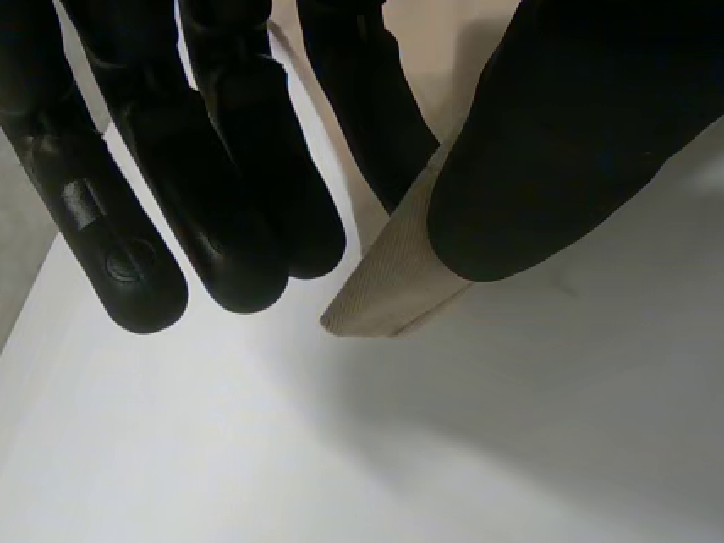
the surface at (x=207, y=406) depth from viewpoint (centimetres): 24.5
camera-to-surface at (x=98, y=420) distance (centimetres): 32.1
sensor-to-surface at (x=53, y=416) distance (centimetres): 37.7
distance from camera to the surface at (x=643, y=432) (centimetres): 12.5
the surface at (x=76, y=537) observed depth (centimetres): 28.3
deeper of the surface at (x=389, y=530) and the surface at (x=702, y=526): surface at (x=389, y=530)
